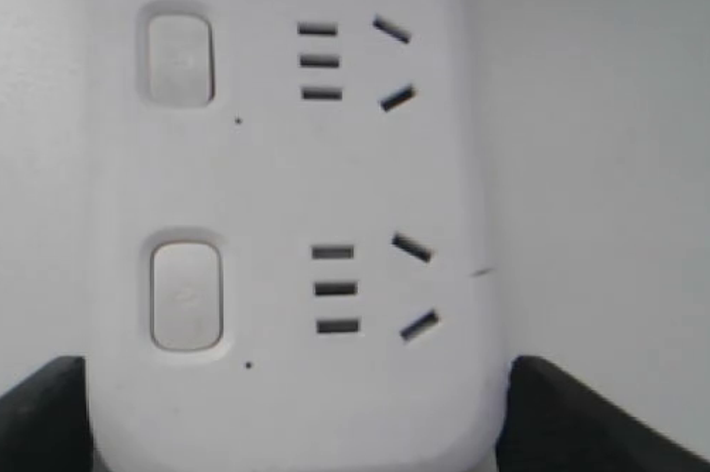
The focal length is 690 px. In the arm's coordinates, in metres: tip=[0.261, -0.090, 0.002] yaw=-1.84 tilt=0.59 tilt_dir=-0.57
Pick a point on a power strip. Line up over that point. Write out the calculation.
Power strip: at (297, 410)
Spot straight below the gripper: (304, 435)
Error right in the image ≈ -0.003 m
Error up in the image ≈ 0.004 m
Image right, in the arm's axes = (cos(yaw), sin(yaw)) = (cos(-1.84), sin(-1.84)) = (-0.266, -0.964)
Image up, in the arm's axes = (-sin(yaw), cos(yaw)) = (0.964, -0.266)
Move = error right × image right + error up × image up = -0.003 × (-0.266, -0.964) + 0.004 × (0.964, -0.266) = (0.005, 0.002) m
Target = tip + move = (0.261, -0.090) + (0.005, 0.002) = (0.266, -0.088) m
Distance to move = √(0.005² + 0.002²) = 0.005 m
Lined up already (within 0.02 m)? 0.005 < 0.02, so yes
